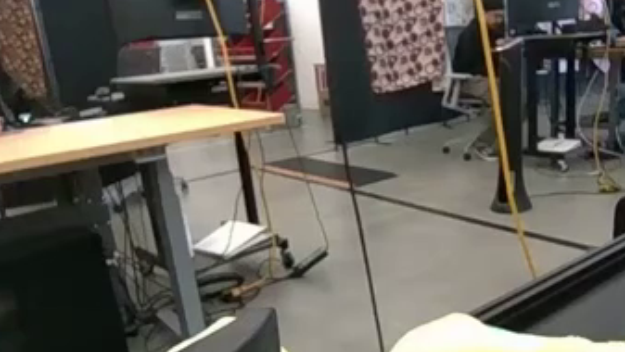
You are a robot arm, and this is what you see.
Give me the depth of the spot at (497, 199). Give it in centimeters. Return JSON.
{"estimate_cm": 353.5}
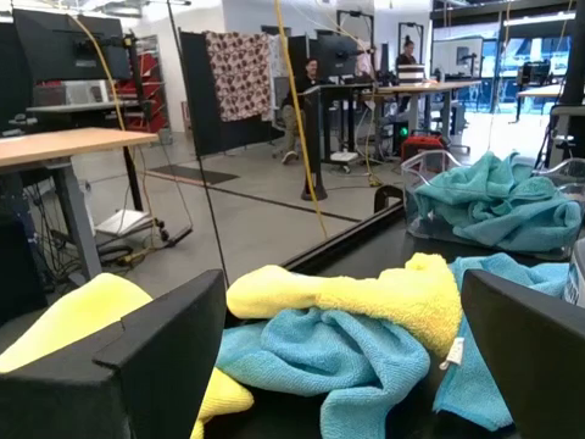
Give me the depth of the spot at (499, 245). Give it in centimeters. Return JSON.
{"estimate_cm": 56.6}
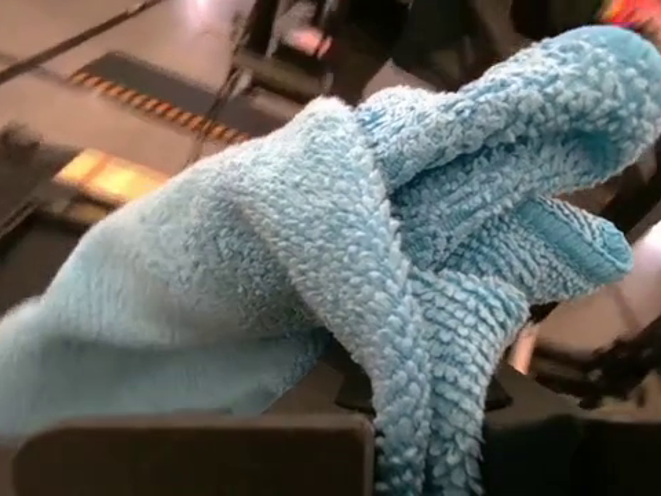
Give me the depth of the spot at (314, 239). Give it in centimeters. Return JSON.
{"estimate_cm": 7.6}
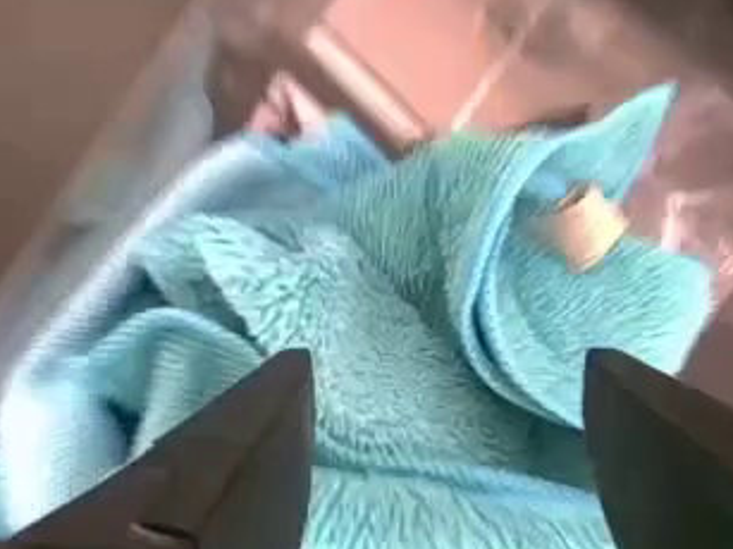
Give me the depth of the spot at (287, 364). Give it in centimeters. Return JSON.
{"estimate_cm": 10.0}
